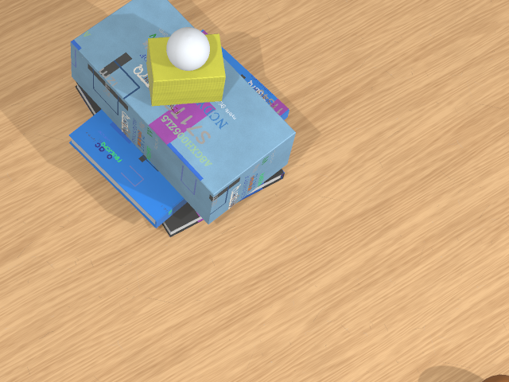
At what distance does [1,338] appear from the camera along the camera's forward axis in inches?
56.40

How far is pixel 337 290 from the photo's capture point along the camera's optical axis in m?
1.492

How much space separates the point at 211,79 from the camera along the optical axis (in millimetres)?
1409

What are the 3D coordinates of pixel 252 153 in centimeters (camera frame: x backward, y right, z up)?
(-143.1, -0.2, 3.8)

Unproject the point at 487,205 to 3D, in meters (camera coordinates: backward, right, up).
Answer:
(-1.553, 0.256, -0.016)

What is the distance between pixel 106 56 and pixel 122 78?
0.099ft

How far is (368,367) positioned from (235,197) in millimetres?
223

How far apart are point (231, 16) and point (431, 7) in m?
0.236

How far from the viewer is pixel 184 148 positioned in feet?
4.676

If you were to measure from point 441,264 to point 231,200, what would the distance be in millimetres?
240

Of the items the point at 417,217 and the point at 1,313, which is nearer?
the point at 1,313

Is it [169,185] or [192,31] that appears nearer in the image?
[192,31]

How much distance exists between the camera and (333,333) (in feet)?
4.827

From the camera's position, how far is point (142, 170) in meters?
1.492

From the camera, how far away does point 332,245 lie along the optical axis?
1514 mm

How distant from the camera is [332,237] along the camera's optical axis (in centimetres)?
151.8
